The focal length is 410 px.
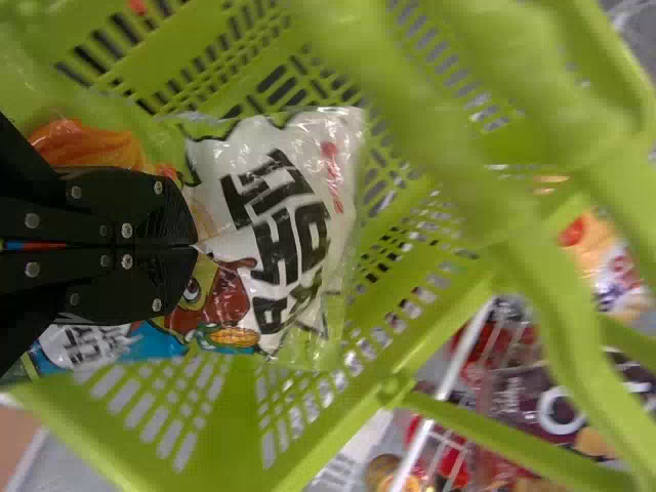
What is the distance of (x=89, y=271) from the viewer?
0.11 metres

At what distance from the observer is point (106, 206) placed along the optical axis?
0.12 m

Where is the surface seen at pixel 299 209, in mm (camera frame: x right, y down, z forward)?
(-17, -17, 205)

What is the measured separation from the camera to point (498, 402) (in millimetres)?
349

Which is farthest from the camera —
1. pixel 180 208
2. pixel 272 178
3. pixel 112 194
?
pixel 272 178

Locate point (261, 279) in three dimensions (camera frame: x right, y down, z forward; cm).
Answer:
(-3.5, 1.8, 20.1)

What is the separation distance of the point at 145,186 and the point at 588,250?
1.171ft

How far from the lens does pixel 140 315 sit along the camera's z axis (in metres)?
0.13

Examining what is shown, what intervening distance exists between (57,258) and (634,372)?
0.41m

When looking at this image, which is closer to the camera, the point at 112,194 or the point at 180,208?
the point at 112,194

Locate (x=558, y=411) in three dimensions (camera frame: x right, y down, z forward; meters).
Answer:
(0.188, 0.140, 0.333)

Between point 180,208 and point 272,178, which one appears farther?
point 272,178

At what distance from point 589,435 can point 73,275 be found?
0.40 meters

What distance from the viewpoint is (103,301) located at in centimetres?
11.9

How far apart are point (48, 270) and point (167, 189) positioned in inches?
2.10

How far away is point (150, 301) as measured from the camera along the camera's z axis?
13.7 cm

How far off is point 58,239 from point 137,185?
1.34 inches

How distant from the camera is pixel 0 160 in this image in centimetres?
9.1

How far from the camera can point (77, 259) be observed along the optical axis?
0.352 ft

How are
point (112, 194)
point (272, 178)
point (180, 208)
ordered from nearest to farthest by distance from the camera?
1. point (112, 194)
2. point (180, 208)
3. point (272, 178)

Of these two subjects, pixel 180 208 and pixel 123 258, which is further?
pixel 180 208

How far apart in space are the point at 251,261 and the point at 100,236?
0.282 feet

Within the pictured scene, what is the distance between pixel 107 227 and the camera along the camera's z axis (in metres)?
0.12
